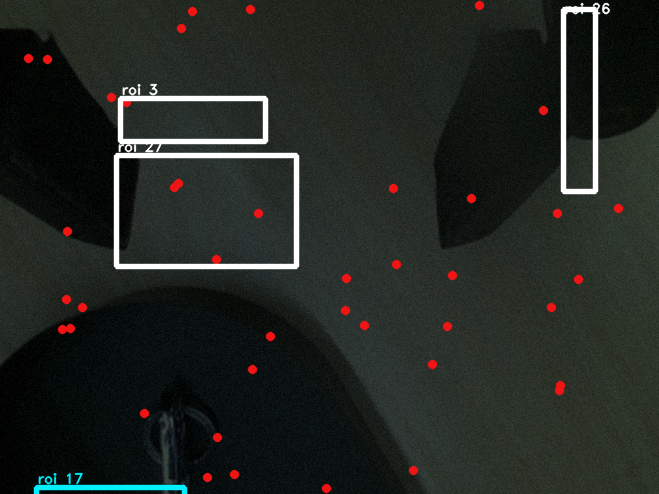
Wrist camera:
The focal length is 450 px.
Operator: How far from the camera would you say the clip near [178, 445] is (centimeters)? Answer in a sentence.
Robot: The distance from the camera to the clip near [178, 445] comes out to 18.2 centimetres.
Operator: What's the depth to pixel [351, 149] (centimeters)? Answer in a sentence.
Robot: The distance from the camera to pixel [351, 149] comes out to 17.8 centimetres.
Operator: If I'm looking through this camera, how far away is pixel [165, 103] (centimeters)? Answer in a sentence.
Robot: The camera sees pixel [165, 103] at a depth of 17.7 centimetres.
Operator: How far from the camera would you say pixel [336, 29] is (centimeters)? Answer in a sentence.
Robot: Relative to the camera, pixel [336, 29] sits at a depth of 17.4 centimetres.
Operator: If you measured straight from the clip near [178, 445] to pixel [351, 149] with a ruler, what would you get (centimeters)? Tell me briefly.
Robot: Straight-line distance, the clip near [178, 445] to pixel [351, 149]: 13.9 centimetres.
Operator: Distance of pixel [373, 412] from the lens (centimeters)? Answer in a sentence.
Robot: Seen from the camera, pixel [373, 412] lies at a depth of 18.9 centimetres.
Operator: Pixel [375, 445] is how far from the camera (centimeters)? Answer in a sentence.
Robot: From the lens, pixel [375, 445] is about 18.7 centimetres away.
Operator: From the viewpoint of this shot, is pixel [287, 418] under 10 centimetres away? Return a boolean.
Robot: False
